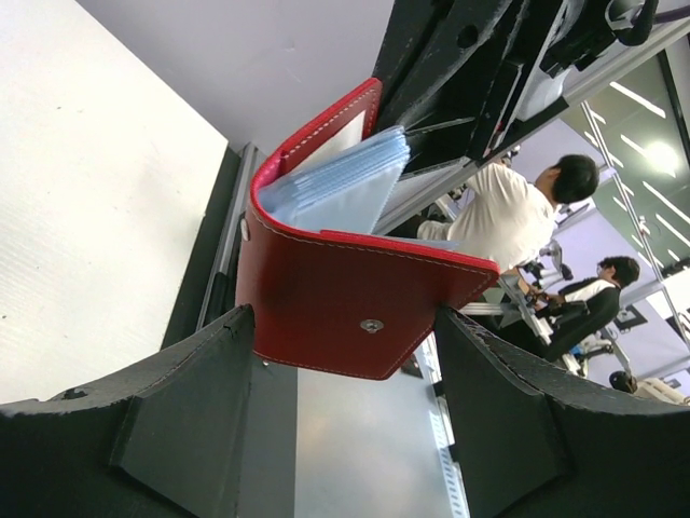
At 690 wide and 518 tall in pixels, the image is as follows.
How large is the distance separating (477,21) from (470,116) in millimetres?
47

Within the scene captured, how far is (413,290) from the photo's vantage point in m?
0.136

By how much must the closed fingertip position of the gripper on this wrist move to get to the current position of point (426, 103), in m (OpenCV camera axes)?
(0.037, -0.091, 0.041)

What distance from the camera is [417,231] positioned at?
80.91 inches

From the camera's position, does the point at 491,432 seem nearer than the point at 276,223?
Yes

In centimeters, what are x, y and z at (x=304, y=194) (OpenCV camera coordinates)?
(-1.3, -2.2, 13.0)

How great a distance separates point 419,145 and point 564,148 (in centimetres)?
323.8

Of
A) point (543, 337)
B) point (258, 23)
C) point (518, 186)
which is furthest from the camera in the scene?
point (543, 337)

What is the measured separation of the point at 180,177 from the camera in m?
0.527

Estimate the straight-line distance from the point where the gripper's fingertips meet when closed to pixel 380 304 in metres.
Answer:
0.016

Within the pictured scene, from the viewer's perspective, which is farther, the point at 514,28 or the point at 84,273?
the point at 84,273

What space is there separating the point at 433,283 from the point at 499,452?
0.057 m

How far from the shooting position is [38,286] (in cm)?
31.1

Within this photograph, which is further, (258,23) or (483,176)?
(483,176)

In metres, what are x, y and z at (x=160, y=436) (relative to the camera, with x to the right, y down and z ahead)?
(-0.034, 0.031, 0.076)

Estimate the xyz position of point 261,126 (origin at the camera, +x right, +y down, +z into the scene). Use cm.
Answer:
(-15.0, -24.2, 73.5)

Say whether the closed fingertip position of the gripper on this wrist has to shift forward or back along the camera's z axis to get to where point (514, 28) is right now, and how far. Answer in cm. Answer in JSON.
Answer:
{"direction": "forward", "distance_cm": 2.8}

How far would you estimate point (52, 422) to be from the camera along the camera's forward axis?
4.9 centimetres

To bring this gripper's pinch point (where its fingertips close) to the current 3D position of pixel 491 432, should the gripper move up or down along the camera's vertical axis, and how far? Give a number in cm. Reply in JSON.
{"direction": "down", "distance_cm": 1.9}

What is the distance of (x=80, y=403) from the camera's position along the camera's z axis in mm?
65

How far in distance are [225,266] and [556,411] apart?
1.529 ft

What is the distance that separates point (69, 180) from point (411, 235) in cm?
177.1

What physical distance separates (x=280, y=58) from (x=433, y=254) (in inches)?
25.45

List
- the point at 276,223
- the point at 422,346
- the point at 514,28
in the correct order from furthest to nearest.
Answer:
1. the point at 422,346
2. the point at 514,28
3. the point at 276,223

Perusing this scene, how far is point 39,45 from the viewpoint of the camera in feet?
1.463

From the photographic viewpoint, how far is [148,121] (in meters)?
0.533

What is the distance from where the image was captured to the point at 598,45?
26.3 cm
